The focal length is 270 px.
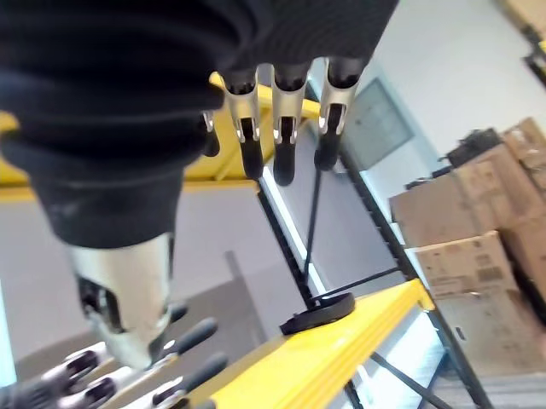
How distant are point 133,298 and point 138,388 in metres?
0.19

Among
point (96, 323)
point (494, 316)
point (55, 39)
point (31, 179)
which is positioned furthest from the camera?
point (494, 316)

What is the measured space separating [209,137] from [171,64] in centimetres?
9.0

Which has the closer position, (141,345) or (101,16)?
(101,16)

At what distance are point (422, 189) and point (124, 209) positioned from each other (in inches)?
53.70

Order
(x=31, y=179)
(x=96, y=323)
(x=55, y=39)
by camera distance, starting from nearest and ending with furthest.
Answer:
(x=55, y=39) → (x=31, y=179) → (x=96, y=323)

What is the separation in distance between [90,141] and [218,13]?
38 mm

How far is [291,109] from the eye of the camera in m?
0.14

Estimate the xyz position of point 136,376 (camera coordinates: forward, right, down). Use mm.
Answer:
(156, -71, 92)

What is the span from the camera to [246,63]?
76 mm

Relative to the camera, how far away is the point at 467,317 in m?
1.08

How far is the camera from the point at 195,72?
55mm

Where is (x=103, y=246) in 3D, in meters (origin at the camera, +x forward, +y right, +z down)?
(0.073, -0.042, 0.008)

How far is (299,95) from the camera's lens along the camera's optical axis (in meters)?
0.12

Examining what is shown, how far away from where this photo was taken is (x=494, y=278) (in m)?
1.03

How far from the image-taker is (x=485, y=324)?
104.4 centimetres

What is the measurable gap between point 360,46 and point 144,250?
0.293 ft

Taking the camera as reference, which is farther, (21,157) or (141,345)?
(141,345)

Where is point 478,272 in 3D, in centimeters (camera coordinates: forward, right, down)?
(106.4, 86.9, 22.0)

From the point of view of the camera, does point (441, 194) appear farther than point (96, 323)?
Yes

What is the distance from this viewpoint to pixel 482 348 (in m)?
1.05

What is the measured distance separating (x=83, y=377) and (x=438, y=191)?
135.1 cm

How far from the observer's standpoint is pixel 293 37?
2.72 inches
